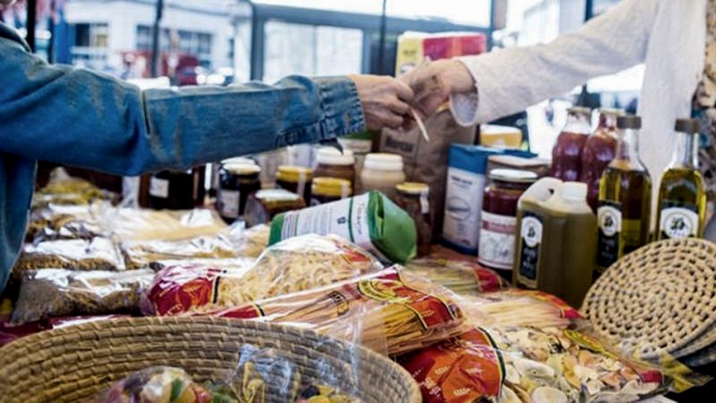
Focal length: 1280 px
nearer the camera, the plastic bag of pasta @ column 366, row 305 or the jar with red sauce @ column 502, row 217 ... The plastic bag of pasta.
the condiment bottle @ column 623, row 198 depth estimate ... 1.7 metres.
the condiment bottle @ column 623, row 198 max extent ... 0.2 metres.
depth reading for the green and white package @ column 355, row 225 ... 1.7 metres.
est. length of the green and white package @ column 355, row 225 ... 0.2 metres.
